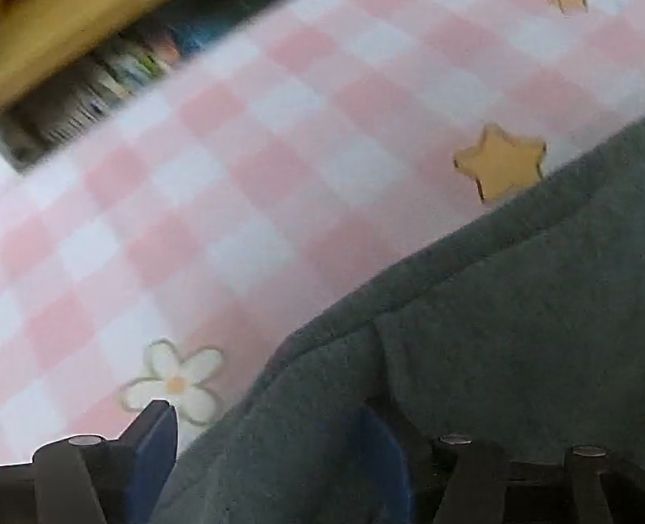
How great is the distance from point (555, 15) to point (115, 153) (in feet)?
0.695

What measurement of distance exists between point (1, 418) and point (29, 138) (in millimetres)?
188

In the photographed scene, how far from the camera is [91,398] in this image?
0.658 ft

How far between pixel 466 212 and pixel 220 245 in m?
0.090

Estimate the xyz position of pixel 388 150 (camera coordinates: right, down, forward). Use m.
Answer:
(0.025, -0.042, 0.227)

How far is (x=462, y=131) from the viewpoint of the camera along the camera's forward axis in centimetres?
22.4

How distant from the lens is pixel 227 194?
0.235 meters

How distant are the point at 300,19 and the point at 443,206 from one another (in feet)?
0.438

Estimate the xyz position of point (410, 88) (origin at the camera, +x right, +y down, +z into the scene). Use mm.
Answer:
(37, -71, 242)

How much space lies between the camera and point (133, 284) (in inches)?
8.76

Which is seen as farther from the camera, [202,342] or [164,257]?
[164,257]

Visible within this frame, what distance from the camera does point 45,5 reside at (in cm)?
28.3

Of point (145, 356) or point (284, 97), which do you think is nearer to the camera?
point (145, 356)

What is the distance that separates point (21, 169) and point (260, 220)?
14.5cm

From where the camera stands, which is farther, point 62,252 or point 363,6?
point 363,6

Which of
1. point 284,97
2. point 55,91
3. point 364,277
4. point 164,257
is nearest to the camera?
point 364,277

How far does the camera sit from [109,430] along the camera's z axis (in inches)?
7.59

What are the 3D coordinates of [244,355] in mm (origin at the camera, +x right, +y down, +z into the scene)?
(-25, 31, 197)

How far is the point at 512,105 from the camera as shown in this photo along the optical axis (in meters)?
0.226

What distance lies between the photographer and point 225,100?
26.3cm

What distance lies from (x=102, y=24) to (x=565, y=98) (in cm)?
21.6

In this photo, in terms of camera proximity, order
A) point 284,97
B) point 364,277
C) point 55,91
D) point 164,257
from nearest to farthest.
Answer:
point 364,277 → point 164,257 → point 284,97 → point 55,91

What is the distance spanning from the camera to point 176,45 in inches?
13.50
